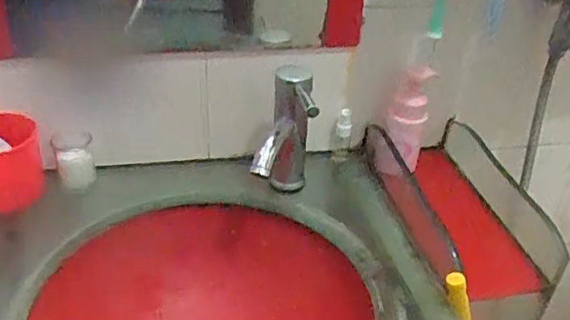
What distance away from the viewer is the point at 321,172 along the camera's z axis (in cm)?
88.4

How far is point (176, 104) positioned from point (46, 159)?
0.823ft

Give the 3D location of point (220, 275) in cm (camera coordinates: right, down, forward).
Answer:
(-8.8, 15.9, 76.4)

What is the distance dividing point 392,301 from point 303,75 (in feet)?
1.008

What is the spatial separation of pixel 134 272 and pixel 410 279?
0.362 m

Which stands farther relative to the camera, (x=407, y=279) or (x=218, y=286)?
(x=218, y=286)

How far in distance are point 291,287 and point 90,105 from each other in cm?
46.6

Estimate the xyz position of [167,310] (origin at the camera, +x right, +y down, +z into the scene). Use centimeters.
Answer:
(-15.9, 20.5, 75.3)

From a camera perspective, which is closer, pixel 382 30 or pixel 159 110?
pixel 382 30

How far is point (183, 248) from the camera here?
0.773 metres

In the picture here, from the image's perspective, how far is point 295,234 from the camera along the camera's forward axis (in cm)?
77.4

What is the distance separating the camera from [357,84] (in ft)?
2.818

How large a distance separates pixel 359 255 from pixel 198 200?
0.801 ft

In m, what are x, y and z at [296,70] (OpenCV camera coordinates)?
(0.016, -0.121, 0.748)

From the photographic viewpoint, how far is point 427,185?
89.5 cm

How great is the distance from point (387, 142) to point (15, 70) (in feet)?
1.721

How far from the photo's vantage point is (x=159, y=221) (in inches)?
30.71

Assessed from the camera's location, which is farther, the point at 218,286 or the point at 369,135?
the point at 369,135

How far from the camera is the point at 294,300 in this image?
2.510ft

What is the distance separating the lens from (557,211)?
1.058m

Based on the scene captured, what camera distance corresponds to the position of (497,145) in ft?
3.291

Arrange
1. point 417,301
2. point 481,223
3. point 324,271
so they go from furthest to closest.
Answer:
point 481,223 → point 324,271 → point 417,301

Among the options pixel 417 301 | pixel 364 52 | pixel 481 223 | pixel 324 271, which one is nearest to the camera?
pixel 417 301
